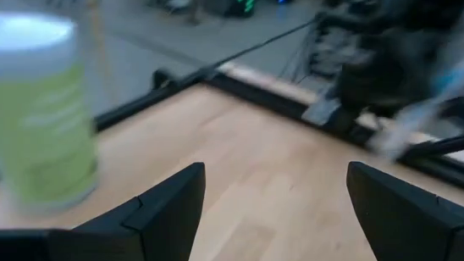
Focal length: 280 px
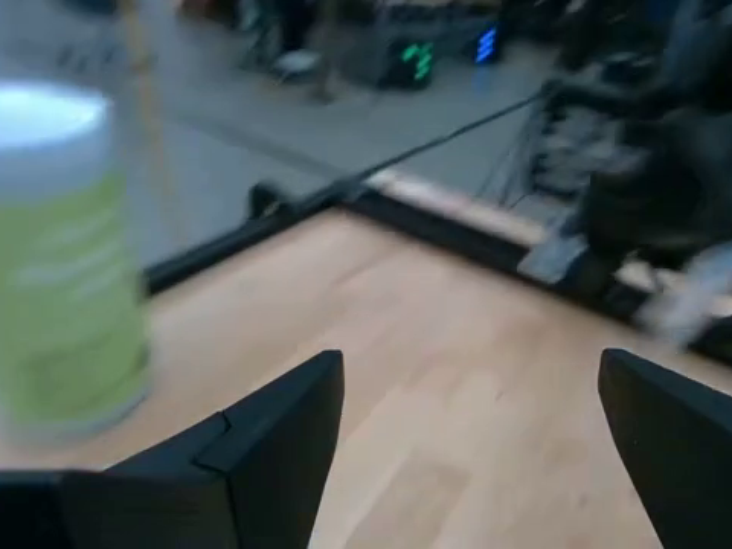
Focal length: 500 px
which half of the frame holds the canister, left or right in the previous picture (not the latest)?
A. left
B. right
A
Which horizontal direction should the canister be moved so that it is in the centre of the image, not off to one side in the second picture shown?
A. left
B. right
B
